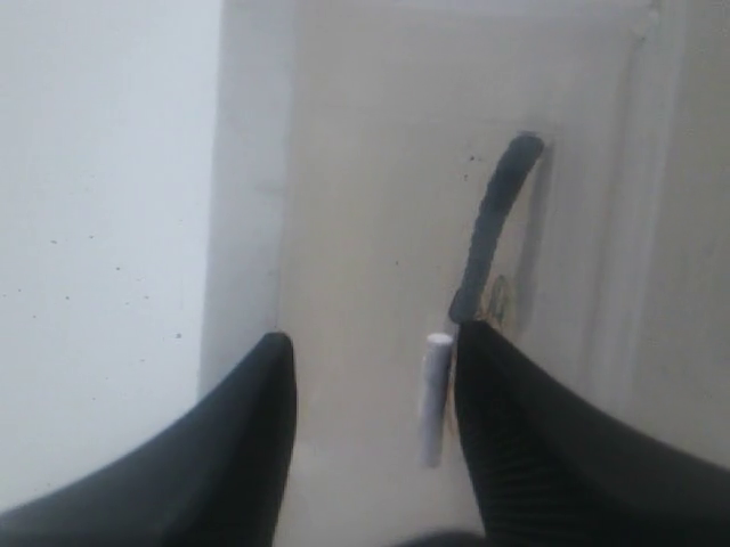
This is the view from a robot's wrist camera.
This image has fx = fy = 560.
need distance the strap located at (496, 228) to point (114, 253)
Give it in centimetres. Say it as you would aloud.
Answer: Thirty centimetres.
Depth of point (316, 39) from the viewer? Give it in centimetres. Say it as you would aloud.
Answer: Twelve centimetres.
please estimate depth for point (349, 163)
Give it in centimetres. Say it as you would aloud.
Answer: Thirteen centimetres.
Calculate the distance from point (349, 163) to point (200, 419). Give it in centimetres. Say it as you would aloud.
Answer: Seven centimetres.
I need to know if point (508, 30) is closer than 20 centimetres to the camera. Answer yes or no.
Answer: Yes.
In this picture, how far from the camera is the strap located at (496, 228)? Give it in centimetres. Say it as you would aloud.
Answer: Thirteen centimetres.
